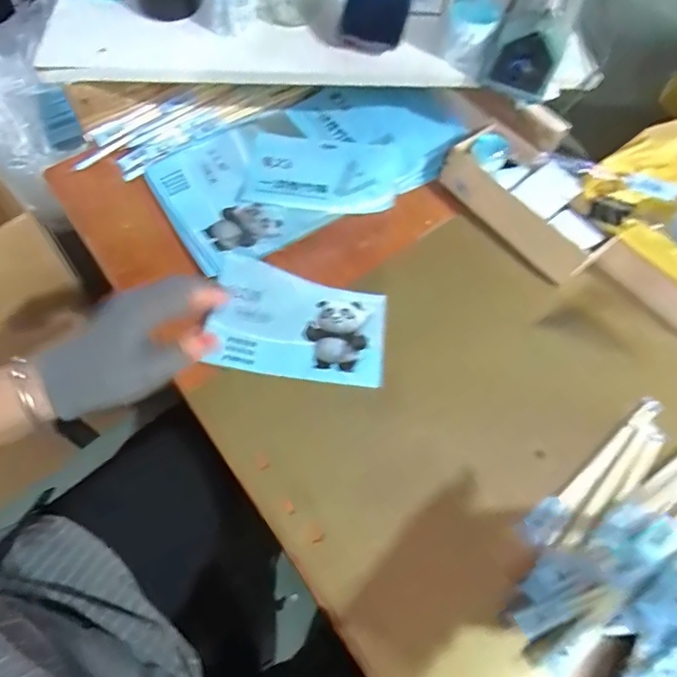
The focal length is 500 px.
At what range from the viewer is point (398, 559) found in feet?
1.56

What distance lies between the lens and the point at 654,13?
4.796 feet

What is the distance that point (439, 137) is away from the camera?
655 millimetres

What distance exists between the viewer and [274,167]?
64.0cm

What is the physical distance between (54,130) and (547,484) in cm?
93.8

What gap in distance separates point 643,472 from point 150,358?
0.48m

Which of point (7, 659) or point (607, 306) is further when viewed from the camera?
point (607, 306)

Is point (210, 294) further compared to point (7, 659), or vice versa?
point (210, 294)

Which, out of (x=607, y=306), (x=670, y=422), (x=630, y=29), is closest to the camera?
(x=670, y=422)

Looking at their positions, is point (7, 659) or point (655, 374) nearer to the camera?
point (7, 659)

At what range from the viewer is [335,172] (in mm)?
643

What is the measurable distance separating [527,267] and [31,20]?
1.13 meters

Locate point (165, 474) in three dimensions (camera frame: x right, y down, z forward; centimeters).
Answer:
(-20.2, 15.4, 57.2)

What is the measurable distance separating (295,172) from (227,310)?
216 mm

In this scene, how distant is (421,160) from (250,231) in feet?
0.81

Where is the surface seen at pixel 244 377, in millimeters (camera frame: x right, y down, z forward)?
(-103, 40, 527)

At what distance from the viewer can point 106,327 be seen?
357 mm

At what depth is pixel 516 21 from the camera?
553mm

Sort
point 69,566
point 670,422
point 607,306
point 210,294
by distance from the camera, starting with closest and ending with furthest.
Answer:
point 210,294, point 69,566, point 670,422, point 607,306

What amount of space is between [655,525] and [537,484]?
0.318ft

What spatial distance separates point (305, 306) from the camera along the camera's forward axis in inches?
22.71

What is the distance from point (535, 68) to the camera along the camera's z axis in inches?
21.44

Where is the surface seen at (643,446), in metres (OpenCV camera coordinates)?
(0.301, 0.105, 0.545)
